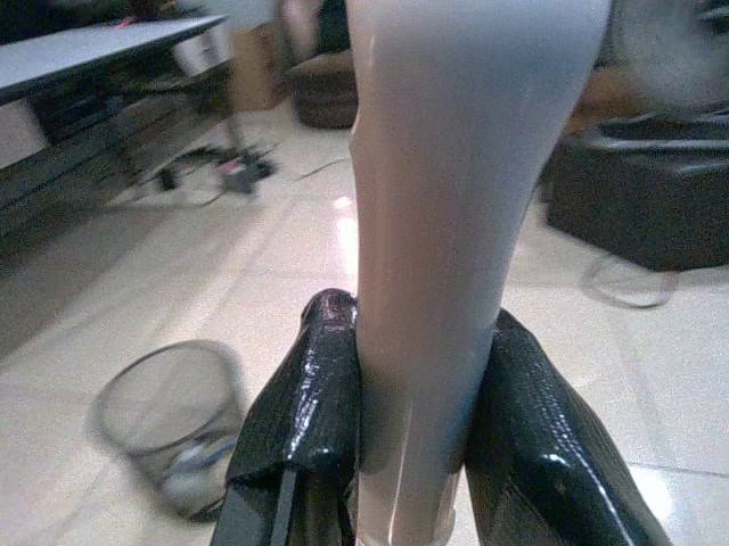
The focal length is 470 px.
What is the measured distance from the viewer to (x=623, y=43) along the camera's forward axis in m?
1.06

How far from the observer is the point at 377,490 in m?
0.08

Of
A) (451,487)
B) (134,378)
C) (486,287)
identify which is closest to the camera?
(486,287)

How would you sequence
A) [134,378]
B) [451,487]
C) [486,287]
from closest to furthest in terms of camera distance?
[486,287] → [451,487] → [134,378]

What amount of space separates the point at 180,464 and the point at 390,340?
76.2 centimetres

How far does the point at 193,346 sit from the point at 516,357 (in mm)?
812

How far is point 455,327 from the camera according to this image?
0.06 metres

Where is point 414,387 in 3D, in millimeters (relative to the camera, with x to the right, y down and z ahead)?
(6, 16, 66)

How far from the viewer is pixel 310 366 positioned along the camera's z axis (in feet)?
0.20

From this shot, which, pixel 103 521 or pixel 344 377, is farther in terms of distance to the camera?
pixel 103 521

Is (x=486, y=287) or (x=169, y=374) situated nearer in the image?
(x=486, y=287)

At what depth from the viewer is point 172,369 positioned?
0.81 metres

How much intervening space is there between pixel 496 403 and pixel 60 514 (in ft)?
3.42

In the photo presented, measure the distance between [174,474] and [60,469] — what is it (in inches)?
14.41

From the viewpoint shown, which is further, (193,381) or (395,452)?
(193,381)

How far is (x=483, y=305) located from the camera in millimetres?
61

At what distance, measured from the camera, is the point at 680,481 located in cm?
79.1

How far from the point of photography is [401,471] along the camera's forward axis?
0.08 meters

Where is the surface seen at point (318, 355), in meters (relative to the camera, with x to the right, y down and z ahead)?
(-0.007, 0.011, 0.064)

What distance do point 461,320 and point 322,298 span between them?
34mm

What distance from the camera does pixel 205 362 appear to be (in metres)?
0.81

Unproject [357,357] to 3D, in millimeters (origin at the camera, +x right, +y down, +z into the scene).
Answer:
(-2, 12, 68)

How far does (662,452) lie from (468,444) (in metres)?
0.95
